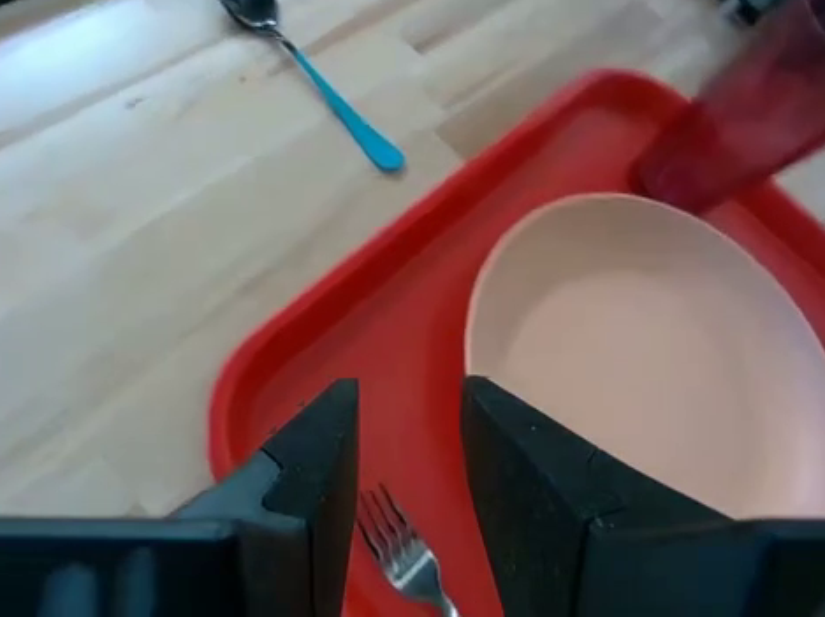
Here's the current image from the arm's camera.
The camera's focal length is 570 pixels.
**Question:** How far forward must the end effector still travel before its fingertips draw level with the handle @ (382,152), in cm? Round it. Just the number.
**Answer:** 31

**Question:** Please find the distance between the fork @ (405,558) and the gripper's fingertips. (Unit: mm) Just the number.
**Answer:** 216

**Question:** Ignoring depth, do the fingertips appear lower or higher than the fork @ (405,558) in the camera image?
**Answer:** Higher

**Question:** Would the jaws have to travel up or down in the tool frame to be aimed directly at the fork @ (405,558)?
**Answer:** down

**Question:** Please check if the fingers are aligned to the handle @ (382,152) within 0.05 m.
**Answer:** Yes

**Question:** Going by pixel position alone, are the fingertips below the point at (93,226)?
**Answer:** Yes

